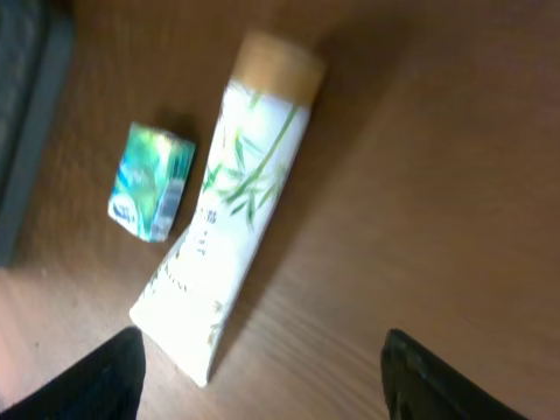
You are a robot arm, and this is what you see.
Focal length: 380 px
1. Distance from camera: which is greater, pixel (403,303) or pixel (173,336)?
Pixel (173,336).
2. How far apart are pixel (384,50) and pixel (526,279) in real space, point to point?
135 mm.
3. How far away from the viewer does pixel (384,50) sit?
211 mm.
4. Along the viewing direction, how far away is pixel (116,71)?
364 mm.
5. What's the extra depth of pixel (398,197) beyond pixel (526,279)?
34 mm.
